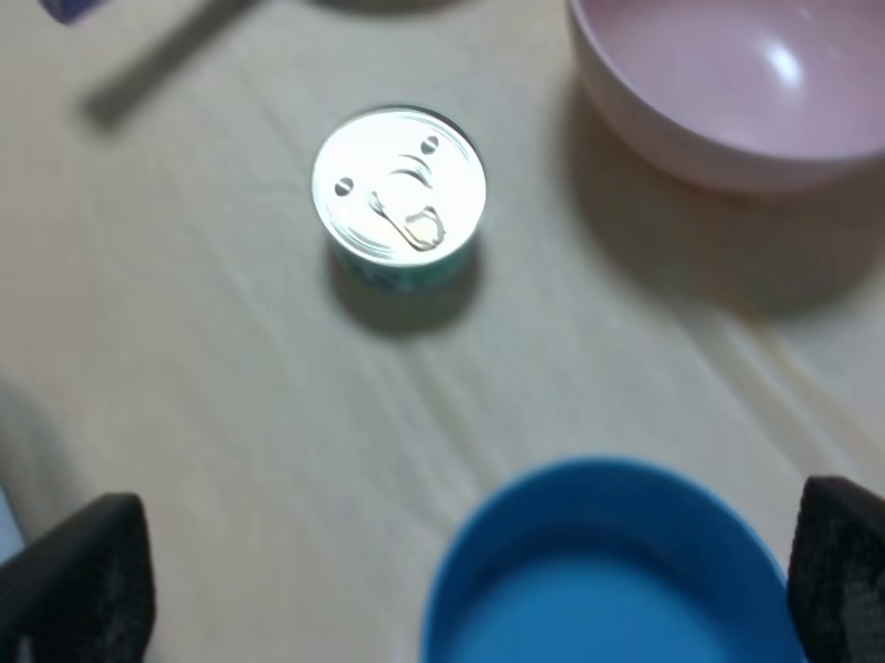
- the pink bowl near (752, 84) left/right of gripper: right
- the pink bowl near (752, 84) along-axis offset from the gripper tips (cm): 27.9
